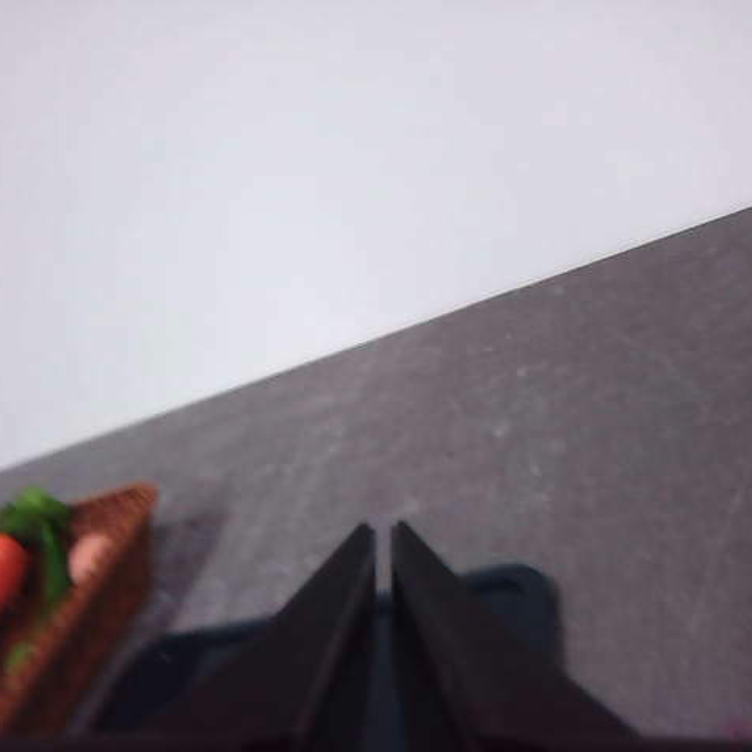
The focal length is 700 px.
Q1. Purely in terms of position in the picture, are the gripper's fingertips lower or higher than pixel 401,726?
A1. higher

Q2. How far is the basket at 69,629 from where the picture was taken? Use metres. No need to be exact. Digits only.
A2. 0.41

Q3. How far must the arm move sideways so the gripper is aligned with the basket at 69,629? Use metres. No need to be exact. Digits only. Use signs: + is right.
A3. -0.18

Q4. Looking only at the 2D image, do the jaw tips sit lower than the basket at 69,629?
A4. no

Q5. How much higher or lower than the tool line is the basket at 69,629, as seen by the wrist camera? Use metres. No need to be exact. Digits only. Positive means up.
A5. -0.22

